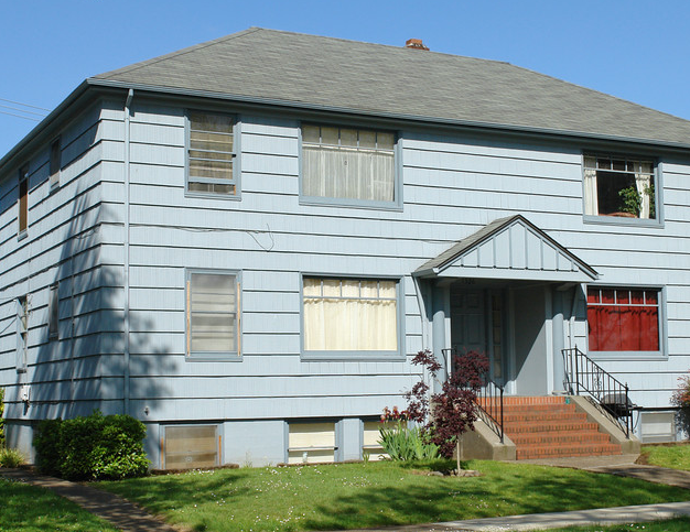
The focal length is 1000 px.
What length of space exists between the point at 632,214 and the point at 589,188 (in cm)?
122

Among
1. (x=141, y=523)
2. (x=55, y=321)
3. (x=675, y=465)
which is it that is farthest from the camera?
(x=55, y=321)

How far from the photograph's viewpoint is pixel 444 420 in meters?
15.4

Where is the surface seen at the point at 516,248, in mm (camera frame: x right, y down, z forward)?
(3344, -345, 19370)

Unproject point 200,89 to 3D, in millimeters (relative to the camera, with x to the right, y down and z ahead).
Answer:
(-2554, -3114, 17744)

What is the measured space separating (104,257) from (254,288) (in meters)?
2.66

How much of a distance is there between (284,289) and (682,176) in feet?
32.4

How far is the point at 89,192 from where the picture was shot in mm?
18018

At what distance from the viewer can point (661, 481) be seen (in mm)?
14880

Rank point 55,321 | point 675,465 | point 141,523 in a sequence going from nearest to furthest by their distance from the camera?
1. point 141,523
2. point 675,465
3. point 55,321

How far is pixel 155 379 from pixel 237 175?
3912 mm

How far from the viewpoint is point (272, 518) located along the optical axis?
11753mm

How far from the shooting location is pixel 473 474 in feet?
50.2

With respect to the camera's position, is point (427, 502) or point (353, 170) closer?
point (427, 502)

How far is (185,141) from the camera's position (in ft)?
58.6

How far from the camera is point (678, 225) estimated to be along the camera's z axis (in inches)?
868

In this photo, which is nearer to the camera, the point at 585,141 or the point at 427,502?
the point at 427,502

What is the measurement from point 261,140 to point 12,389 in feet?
29.7

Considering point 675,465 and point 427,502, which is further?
point 675,465

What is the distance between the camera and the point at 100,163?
57.1ft

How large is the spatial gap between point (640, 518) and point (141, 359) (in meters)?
8.84

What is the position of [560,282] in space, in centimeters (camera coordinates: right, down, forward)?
(434, 33, 1997)

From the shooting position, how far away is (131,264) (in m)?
17.2
